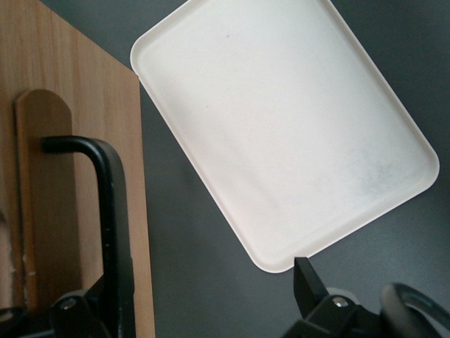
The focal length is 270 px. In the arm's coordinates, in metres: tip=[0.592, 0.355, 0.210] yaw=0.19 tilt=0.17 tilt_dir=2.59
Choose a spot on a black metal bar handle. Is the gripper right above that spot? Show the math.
Black metal bar handle: at (116, 299)
Going straight down, the gripper lands at: (243, 205)
Offset right in the picture ≈ -0.031 m
Offset up in the picture ≈ 0.000 m
Picture right, in the arm's axes = (cos(yaw), sin(yaw)) = (cos(0.19), sin(0.19)) = (0.982, 0.189)
Picture up, in the arm's axes = (-sin(yaw), cos(yaw)) = (-0.189, 0.982)
Move = offset right * picture right + offset up * picture up = -0.031 * (0.982, 0.189) + 0.000 * (-0.189, 0.982) = (-0.030, -0.006) m
New position = tip + move = (0.592, 0.355) + (-0.030, -0.006) = (0.562, 0.349) m
Distance to move = sqrt((-0.030)^2 + (-0.006)^2) = 0.031 m
Lined up (within 0.02 m)? 0.031 >= 0.02, so no
